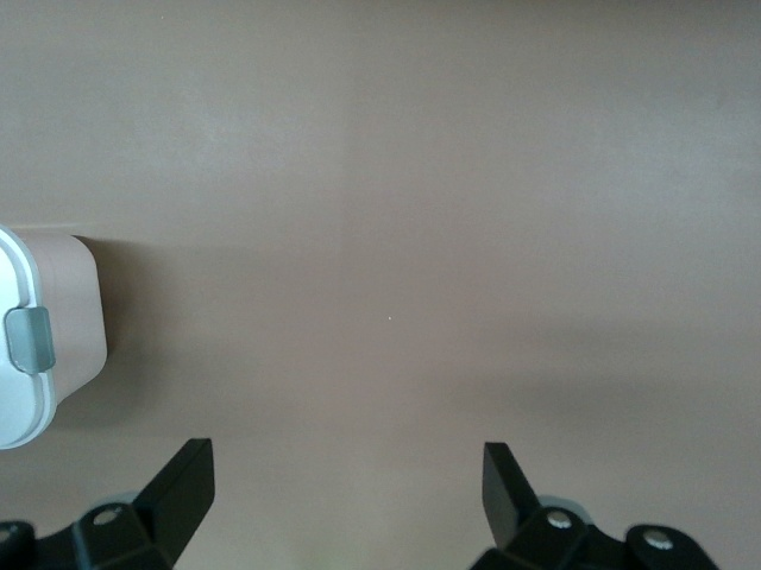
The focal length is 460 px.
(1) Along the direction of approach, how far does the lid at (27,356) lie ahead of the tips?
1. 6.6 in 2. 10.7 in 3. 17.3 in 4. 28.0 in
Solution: 2. 10.7 in
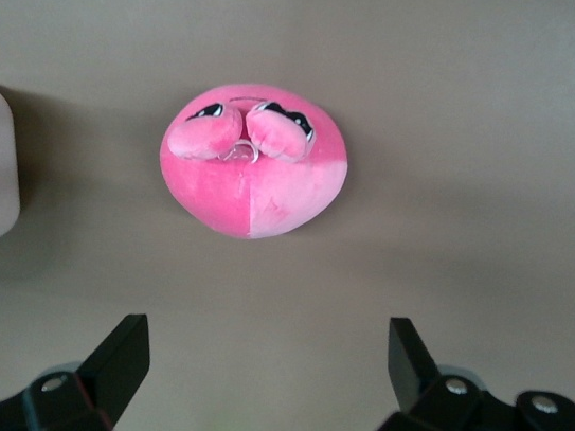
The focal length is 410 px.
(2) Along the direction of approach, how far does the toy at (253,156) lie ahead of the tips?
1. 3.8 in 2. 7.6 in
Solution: 2. 7.6 in
